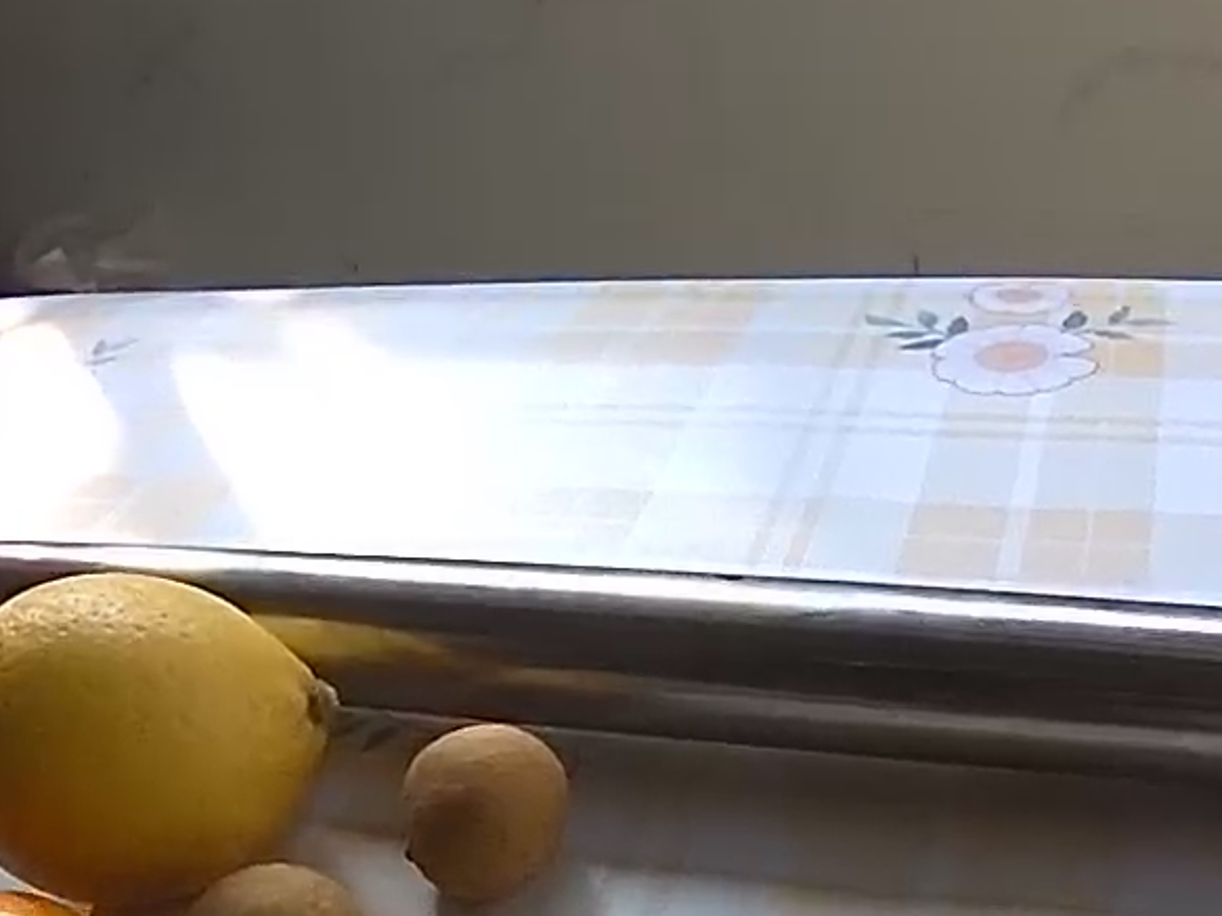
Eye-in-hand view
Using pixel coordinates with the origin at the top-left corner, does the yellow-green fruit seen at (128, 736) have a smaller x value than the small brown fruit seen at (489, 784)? yes
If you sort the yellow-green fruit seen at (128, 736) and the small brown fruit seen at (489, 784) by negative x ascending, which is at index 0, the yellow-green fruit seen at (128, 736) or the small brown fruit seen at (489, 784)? the small brown fruit
